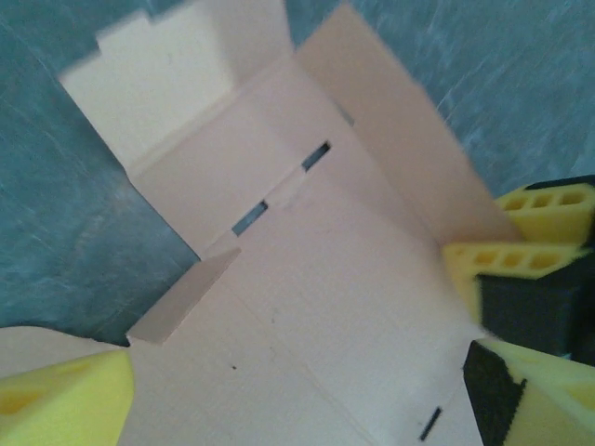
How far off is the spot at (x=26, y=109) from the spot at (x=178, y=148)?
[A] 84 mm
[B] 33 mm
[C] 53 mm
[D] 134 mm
[C] 53 mm
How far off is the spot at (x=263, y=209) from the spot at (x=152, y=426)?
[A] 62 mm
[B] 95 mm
[B] 95 mm
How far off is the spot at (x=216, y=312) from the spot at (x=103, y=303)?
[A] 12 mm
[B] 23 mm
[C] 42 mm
[C] 42 mm
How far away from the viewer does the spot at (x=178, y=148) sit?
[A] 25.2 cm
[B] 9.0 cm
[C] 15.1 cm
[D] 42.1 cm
[C] 15.1 cm
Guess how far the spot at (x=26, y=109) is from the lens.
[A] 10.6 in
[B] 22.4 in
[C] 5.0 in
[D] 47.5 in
[C] 5.0 in
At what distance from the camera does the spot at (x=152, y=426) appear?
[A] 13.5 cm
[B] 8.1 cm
[A] 13.5 cm
